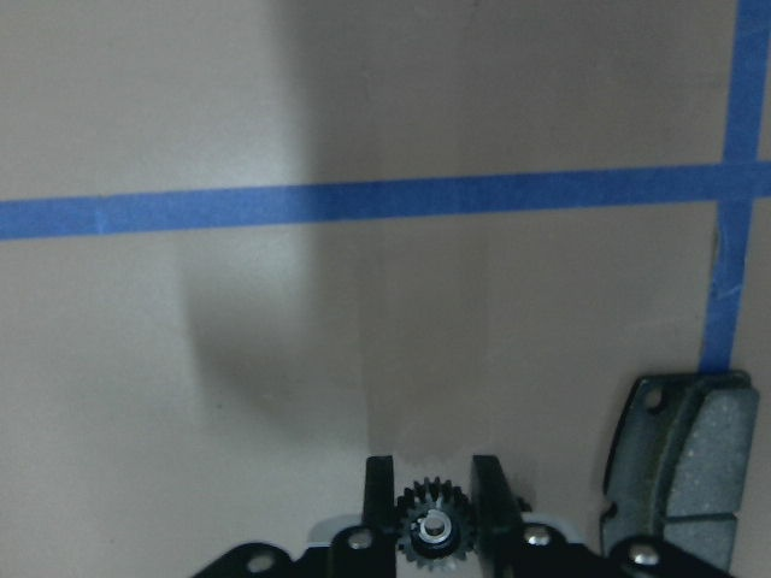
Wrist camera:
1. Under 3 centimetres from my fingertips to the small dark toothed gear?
Yep
